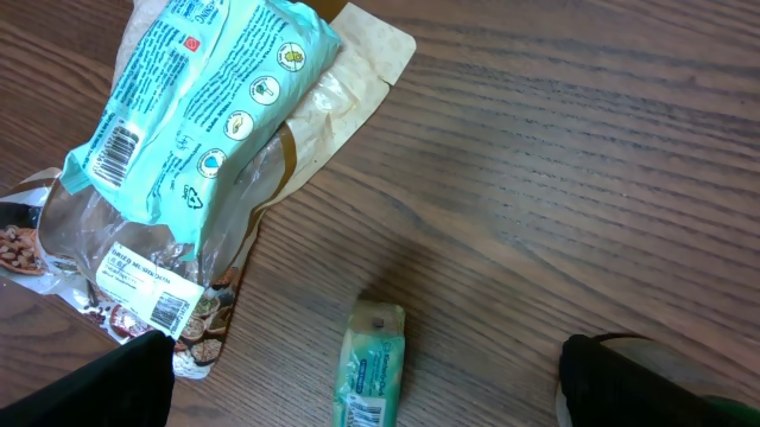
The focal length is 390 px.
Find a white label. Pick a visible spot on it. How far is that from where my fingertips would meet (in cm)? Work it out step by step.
Where the fingertips would meet: pixel (375, 352), depth ≈ 9.5 cm
White label: pixel (146, 288), depth ≈ 19.1 cm
Forward = object depth − fingertip depth = 19.1 − 9.5 = 9.6 cm
Right of the fingertips ≈ -11.5 cm
Down from the fingertips ≈ 0.4 cm
Total distance = √(forward² + right² + down²) = √(9.6² + (-11.5)² + 0.4²) = 15.0 cm
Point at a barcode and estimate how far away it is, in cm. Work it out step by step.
Position in the image: (112, 161)
Edges: (104, 179), (129, 130)
Span in pixels = √((129 − 104)² + (179 − 130)²) = 55 px
Real span ≈ 2.3 cm
Distance = focal length × real span / span in pixels = 390 × 2.3 / 55 = 16.3 cm
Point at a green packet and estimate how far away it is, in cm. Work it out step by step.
Position in the image: (371, 368)
Edges: (340, 362), (401, 369)
Span in pixels = √((401 − 340)² + (369 − 362)²) = 61 px
Real span ≈ 2.5 cm
Distance = focal length × real span / span in pixels = 390 × 2.5 / 61 = 16.0 cm
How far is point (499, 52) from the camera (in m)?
0.193
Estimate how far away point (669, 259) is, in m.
0.181
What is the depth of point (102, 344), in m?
0.243
